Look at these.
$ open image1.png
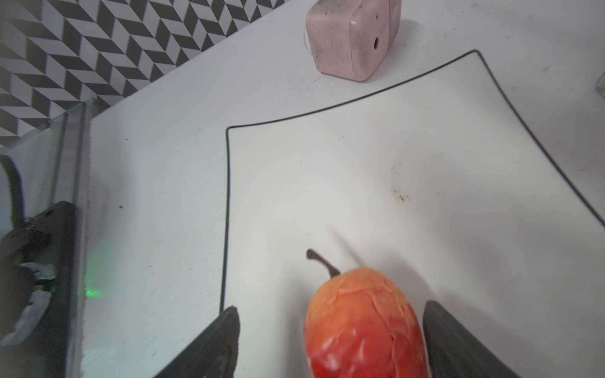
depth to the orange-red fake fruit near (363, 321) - 78 millimetres
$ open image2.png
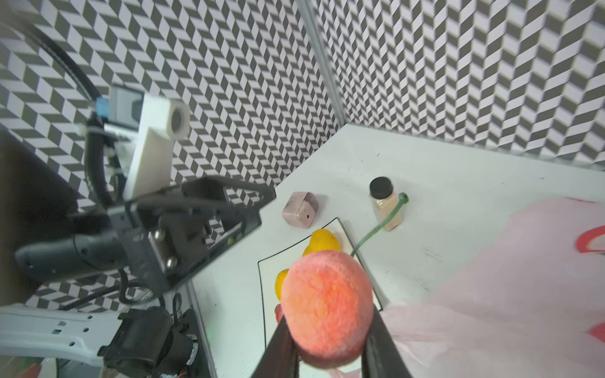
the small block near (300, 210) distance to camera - 512 millimetres
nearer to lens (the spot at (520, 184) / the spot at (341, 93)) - the spot at (520, 184)
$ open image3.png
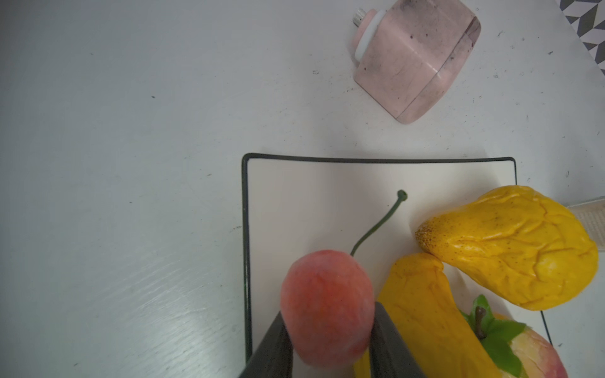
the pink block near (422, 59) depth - 140 millimetres
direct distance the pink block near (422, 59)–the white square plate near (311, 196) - 113 millimetres
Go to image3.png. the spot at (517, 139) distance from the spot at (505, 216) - 164 millimetres
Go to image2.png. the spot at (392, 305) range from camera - 346 millimetres
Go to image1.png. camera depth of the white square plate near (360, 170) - 166 millimetres
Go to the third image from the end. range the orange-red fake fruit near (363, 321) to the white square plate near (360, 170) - 109 millimetres
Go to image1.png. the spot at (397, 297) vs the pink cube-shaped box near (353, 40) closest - the spot at (397, 297)
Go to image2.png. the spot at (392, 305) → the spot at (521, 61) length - 435 millimetres
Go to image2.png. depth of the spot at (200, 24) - 518 millimetres
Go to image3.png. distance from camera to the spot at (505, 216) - 128 millimetres
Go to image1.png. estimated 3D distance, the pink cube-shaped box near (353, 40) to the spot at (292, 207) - 144 millimetres
